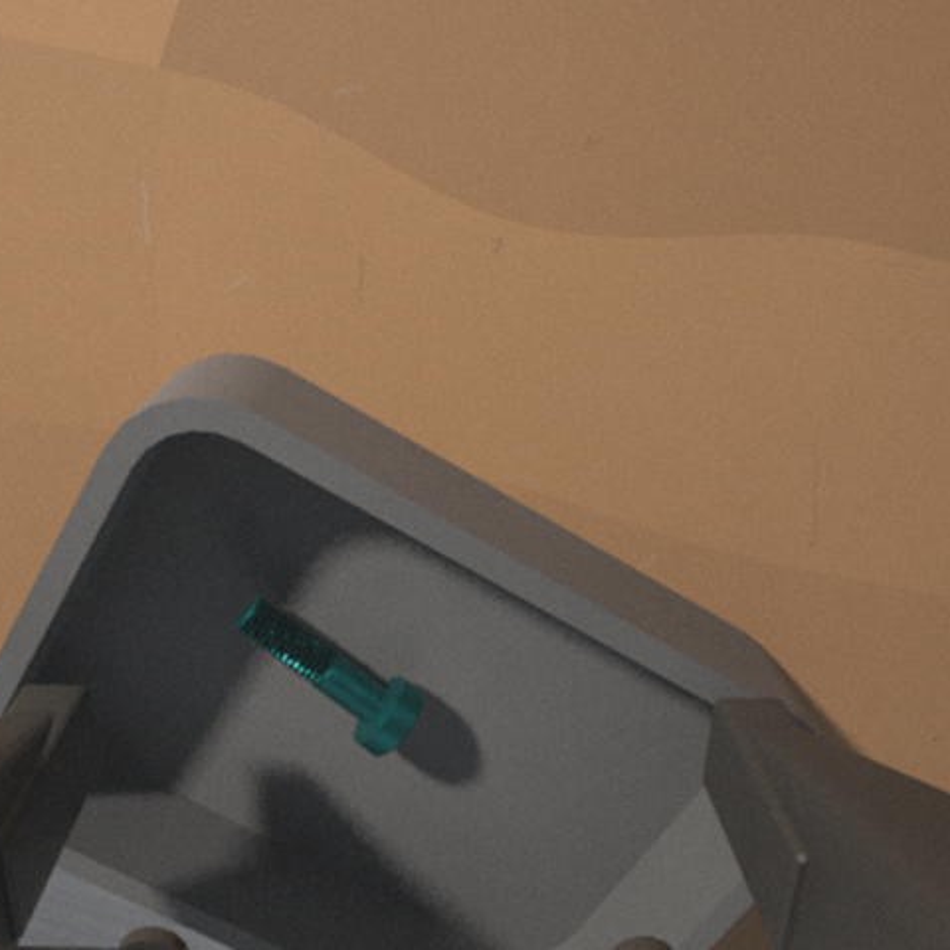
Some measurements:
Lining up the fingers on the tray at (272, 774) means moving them 2.0 cm to the left and 2.4 cm down.
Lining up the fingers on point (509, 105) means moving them 1.3 cm to the right and 7.3 cm up.
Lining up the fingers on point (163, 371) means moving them 3.3 cm to the left and 4.0 cm up.
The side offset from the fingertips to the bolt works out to 0.9 cm to the left.
